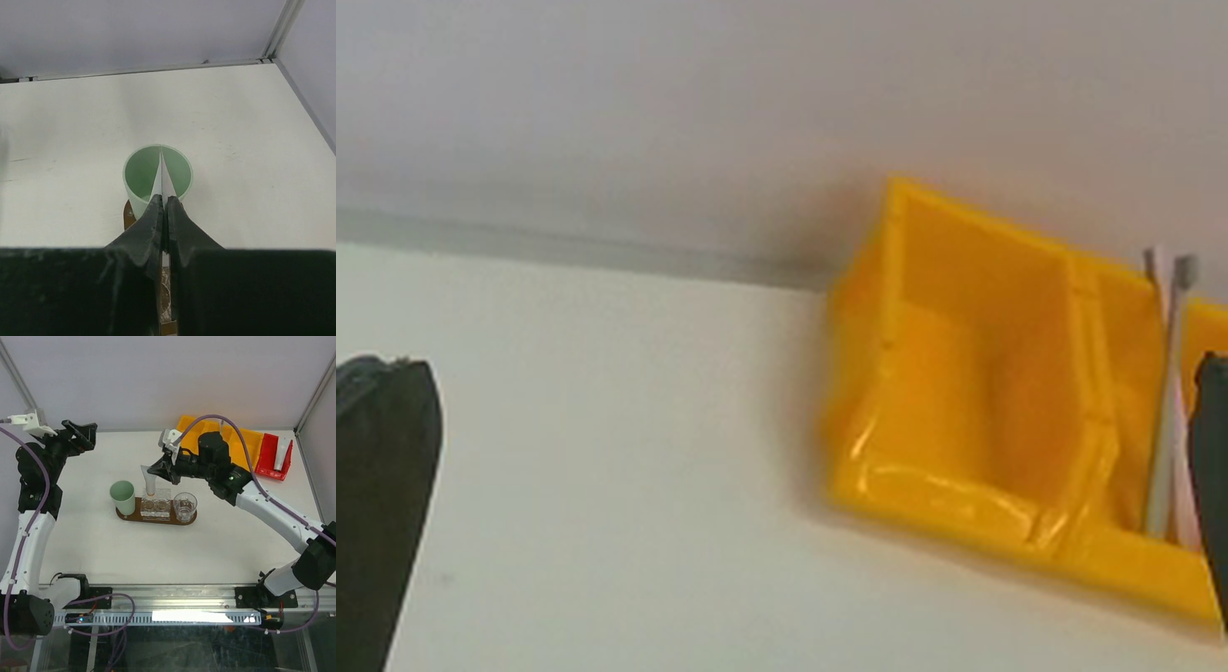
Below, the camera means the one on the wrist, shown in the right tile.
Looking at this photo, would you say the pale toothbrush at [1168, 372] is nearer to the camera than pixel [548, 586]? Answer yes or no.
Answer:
no
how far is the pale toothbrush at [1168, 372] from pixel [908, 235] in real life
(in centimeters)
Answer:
Around 16.3 cm.
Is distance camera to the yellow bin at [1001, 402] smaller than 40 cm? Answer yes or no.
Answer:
no
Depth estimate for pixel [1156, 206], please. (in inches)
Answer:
About 31.9 in.
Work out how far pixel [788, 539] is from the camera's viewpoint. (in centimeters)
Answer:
Approximately 62.8 cm.
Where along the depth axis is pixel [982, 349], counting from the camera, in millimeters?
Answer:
It's about 757 mm away.
